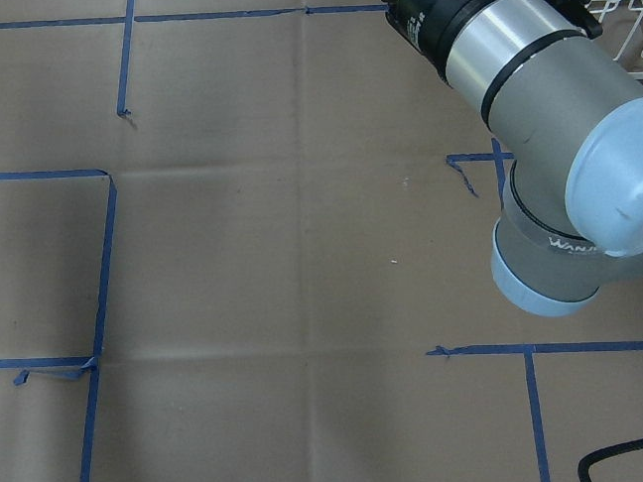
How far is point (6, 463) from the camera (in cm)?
75.6
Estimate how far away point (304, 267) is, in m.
0.829
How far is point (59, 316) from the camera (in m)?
0.824
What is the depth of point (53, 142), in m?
0.914
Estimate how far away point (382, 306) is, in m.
0.804
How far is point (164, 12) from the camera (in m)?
0.996
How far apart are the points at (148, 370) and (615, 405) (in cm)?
51.4
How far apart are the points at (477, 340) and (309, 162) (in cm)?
29.5
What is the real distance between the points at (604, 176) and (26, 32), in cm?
86.5
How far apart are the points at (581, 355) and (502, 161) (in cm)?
24.7
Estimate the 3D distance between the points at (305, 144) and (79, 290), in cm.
33.1
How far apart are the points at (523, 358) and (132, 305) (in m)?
0.452
